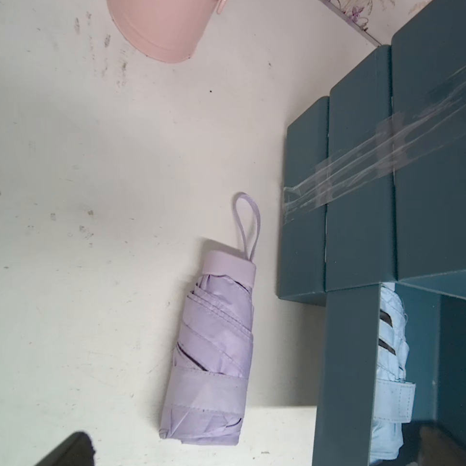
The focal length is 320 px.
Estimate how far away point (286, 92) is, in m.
0.43
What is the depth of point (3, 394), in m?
0.23
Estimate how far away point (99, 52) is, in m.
0.30
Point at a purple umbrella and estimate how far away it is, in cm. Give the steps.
Pixel: (210, 345)
Opposite edges: (198, 444), (235, 194)
Size in pixels = √((235 - 198)² + (444 - 194)²) = 253 px
Real size ≈ 23.1 cm
Distance from the camera = focal length × real size / size in pixels = 320 × 23.1 / 253 = 29.2 cm
